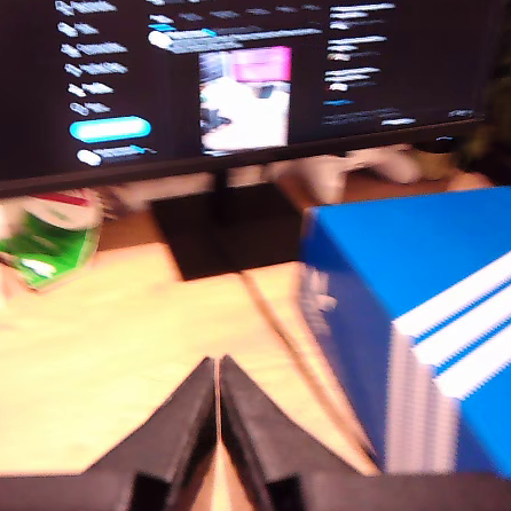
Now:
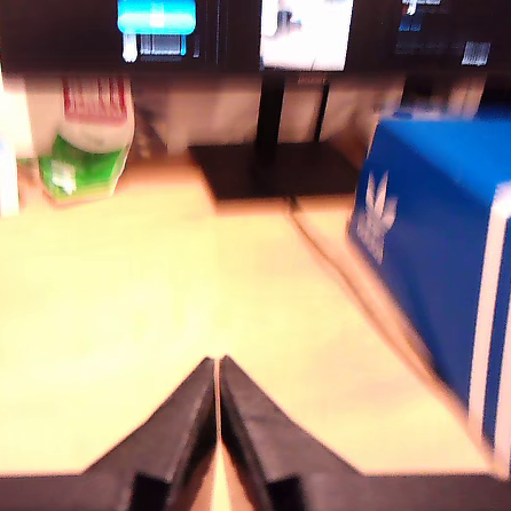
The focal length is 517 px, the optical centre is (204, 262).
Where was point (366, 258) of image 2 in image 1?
[309, 325]
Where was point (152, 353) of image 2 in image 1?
hidden
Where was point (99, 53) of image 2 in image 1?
[60, 162]
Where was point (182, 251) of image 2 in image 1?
[153, 330]
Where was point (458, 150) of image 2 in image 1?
[373, 249]
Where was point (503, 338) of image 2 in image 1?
[409, 427]
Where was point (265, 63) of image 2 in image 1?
[208, 151]
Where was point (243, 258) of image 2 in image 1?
[206, 331]
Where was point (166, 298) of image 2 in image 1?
[144, 385]
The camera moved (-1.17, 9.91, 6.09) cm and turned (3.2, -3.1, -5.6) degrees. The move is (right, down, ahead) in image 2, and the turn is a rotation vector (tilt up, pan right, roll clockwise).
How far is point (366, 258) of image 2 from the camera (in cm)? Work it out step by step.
In image 1: (309, 325)
Lens distortion: small
Corrected for the turn = (309, 325) rotated by (-3.2, 3.1, 5.6) degrees = (331, 367)
Parallax in y = 367 − 258 = 109 px
Pixels from centre = 367 − 262 = 105 px
Depth = (focal length × move down − pixels from centre × move ahead) / parallax = (517 × 9.91 − 105 × 6.09) / 109 = (5123.47 − 639.45) / 109 = 4484.02 / 109 = 41.1 cm
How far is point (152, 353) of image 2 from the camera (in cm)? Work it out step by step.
In image 1: hidden, so can't triangulate
Depth ≈ 32.7 cm
